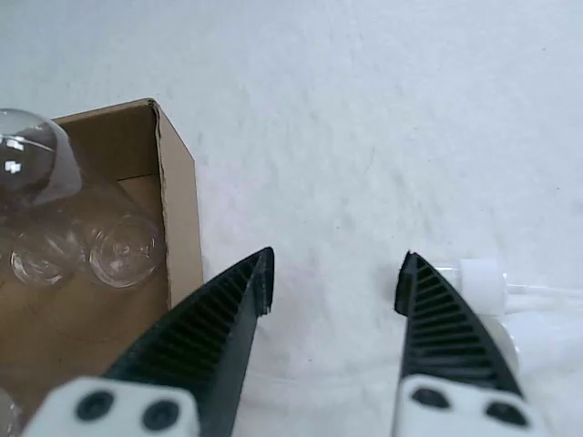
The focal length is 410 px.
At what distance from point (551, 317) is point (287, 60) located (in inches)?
7.82

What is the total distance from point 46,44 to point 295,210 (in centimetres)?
22.4

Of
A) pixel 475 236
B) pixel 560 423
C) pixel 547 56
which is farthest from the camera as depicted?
pixel 547 56

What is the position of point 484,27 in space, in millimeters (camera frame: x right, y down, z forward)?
(110, -116, 249)

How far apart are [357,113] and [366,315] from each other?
11.4 cm

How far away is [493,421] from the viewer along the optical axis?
2.78 inches

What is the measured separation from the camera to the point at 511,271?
0.187 meters

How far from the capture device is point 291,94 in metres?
0.243

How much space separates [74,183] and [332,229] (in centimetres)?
11.5

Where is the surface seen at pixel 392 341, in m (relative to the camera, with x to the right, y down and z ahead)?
(0.039, 0.054, 0.181)

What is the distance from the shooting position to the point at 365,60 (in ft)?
0.814

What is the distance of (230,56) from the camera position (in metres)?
0.262

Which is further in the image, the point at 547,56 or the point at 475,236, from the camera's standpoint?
the point at 547,56

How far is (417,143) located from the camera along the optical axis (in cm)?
22.1

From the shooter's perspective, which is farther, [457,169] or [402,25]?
[402,25]

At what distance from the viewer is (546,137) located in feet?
0.701

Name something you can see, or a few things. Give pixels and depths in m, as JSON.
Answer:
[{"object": "box", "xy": [178, 197], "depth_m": 0.184}]

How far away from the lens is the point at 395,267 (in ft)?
0.636
